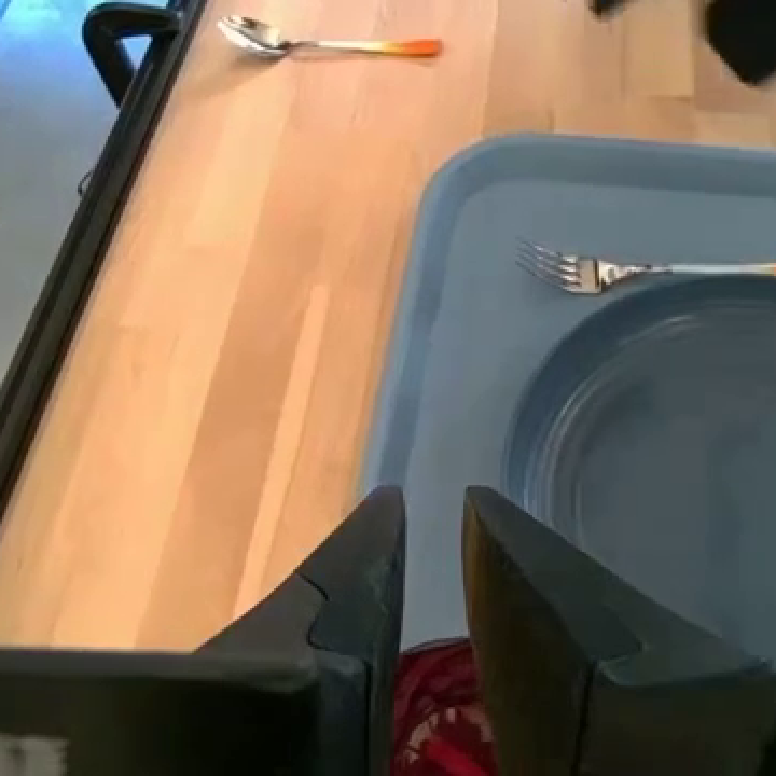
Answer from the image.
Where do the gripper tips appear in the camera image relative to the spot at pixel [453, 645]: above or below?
above
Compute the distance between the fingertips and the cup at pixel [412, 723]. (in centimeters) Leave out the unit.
14.5
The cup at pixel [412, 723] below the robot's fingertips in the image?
yes
